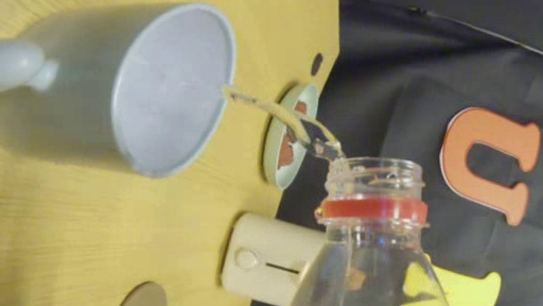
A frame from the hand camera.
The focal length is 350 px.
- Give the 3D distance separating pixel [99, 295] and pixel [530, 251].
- That's roughly 101.1 cm.
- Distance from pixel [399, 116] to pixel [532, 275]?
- About 64.6 cm apart.
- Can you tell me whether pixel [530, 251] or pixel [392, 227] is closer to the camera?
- Pixel [392, 227] is nearer.
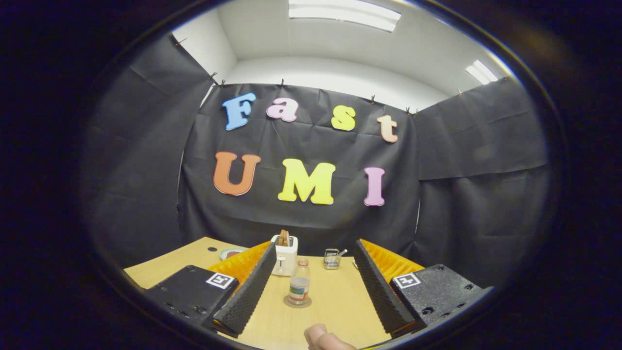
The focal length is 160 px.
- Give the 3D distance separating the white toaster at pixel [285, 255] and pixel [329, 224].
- That's roughly 44.6 cm.
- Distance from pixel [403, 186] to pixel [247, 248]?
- About 118.7 cm apart.
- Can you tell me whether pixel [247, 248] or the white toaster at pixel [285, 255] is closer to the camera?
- The white toaster at pixel [285, 255] is nearer.
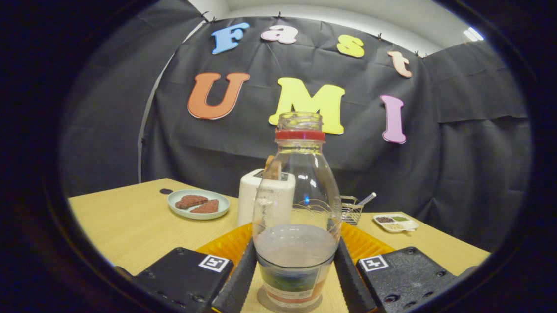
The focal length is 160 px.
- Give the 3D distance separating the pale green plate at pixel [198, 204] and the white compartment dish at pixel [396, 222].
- That's roughly 65.7 cm.
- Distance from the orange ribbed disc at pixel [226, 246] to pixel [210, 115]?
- About 73.6 cm apart.
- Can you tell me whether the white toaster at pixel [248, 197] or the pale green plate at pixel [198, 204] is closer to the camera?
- The white toaster is nearer.
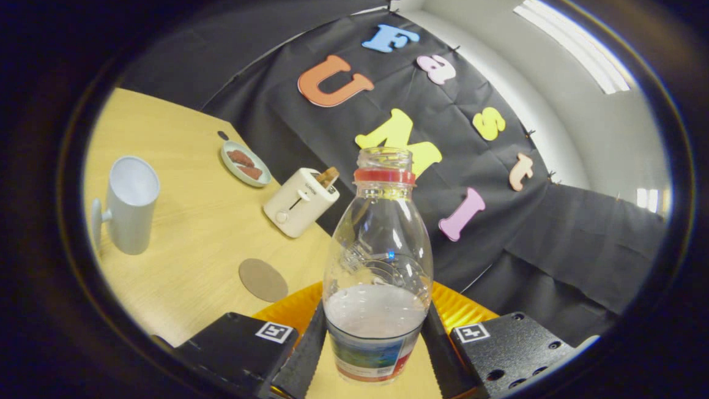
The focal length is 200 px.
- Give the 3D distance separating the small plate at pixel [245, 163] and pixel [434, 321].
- That's roughly 70.1 cm.
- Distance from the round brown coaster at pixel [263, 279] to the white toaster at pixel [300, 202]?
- About 22.6 cm apart.
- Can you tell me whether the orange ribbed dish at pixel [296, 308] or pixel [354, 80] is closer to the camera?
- The orange ribbed dish at pixel [296, 308] is nearer.
